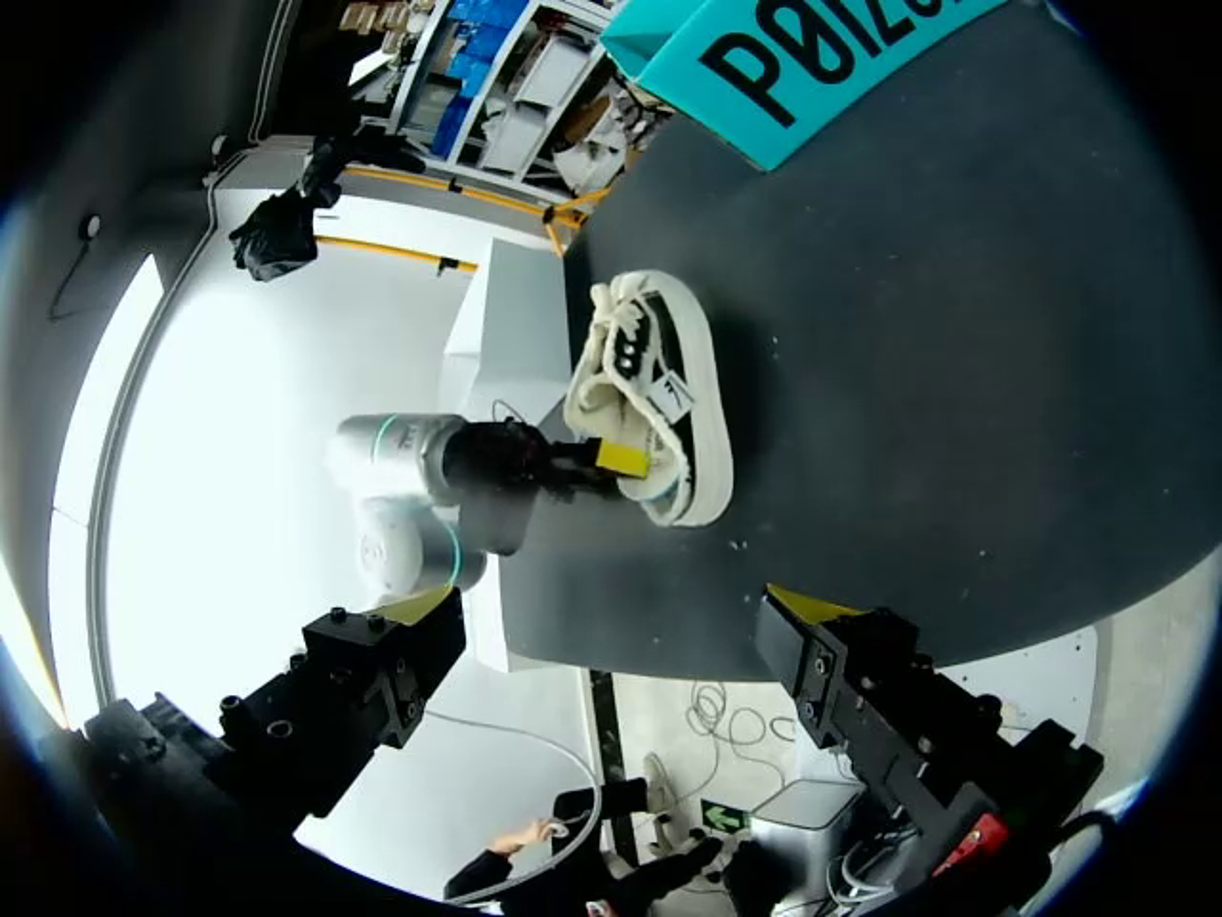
Not the length, the width: how wide is the shoe at (646, 396)?
[a] 13cm
[b] 5cm
[c] 3cm
[d] 8cm
Answer: a
What depth does the camera see the shoe at (646, 396) at?
[a] 15cm
[b] 59cm
[c] 30cm
[d] 117cm
Answer: c
